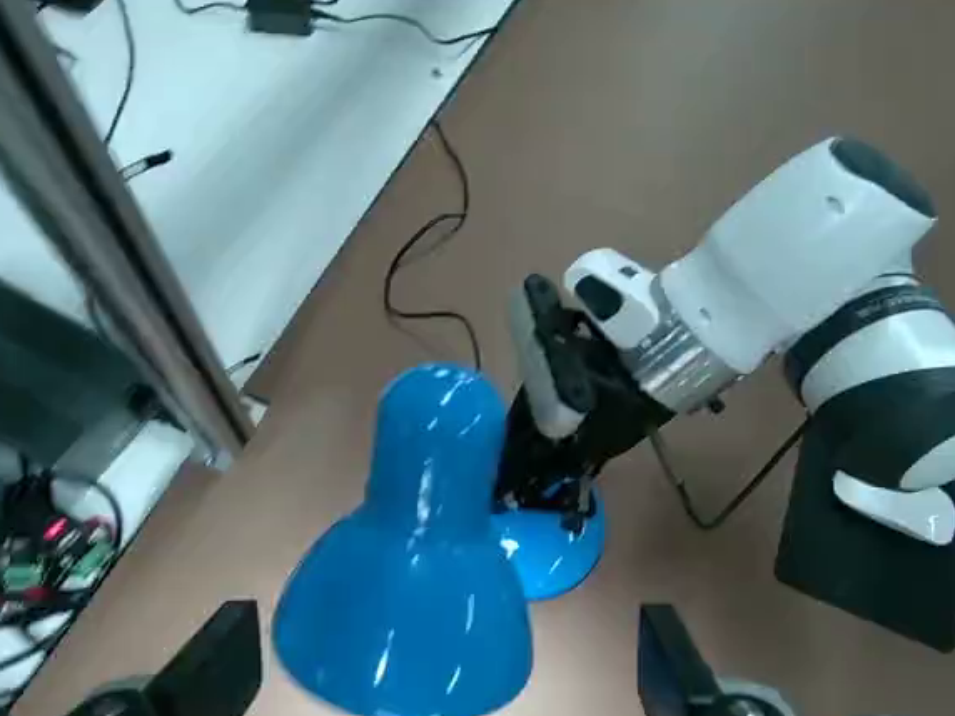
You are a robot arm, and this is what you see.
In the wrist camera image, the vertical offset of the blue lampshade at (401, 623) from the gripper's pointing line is 3 centimeters down.
